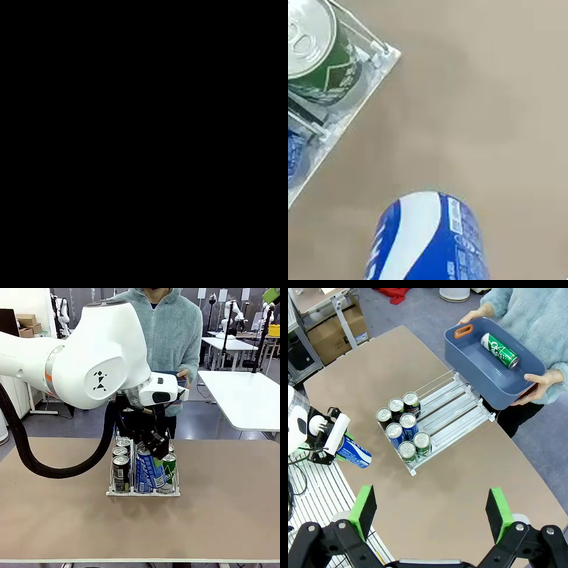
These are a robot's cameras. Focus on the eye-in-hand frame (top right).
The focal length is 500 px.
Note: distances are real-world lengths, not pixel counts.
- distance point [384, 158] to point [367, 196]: 3.4 centimetres.
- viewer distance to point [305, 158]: 37.3 centimetres.
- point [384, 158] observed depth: 39.1 centimetres.
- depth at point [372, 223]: 38.8 centimetres.
